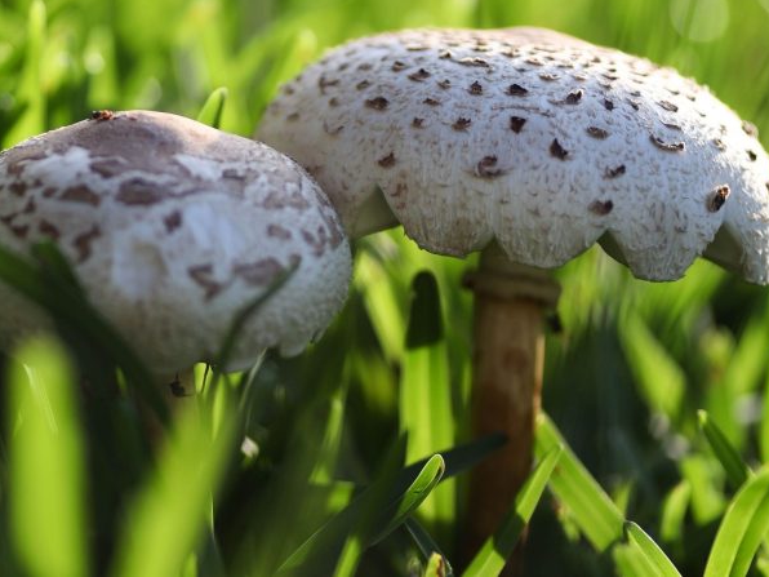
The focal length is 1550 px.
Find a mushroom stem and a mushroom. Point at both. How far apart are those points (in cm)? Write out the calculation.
Mushroom stem: pixel (505, 384), depth ≈ 34.0 cm
Mushroom: pixel (530, 186), depth ≈ 28.2 cm
Difference across the image ≈ 4.0 cm
Depth difference = 34.0 - 28.2 = 5.8 cm
Distance = sqrt(difference across the image^2 + depth difference^2) = sqrt(4.0^2 + 5.8^2) = 7.0 cm
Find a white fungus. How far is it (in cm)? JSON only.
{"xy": [155, 239], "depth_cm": 25.9}
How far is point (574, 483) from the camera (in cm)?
31.4
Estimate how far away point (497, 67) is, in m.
0.30
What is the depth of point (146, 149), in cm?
27.3
